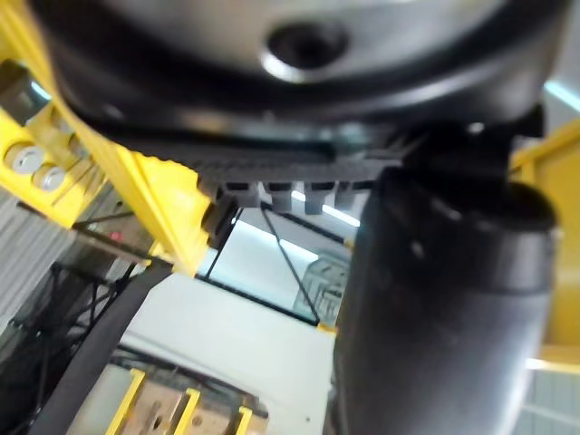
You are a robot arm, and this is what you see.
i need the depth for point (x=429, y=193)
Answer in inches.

Around 1.7 in

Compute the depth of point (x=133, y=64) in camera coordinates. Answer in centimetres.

Around 4.2 cm

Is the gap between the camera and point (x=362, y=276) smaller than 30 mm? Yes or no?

No

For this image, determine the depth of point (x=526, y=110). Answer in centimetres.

Around 4.4 cm

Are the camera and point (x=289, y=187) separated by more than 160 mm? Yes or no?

No

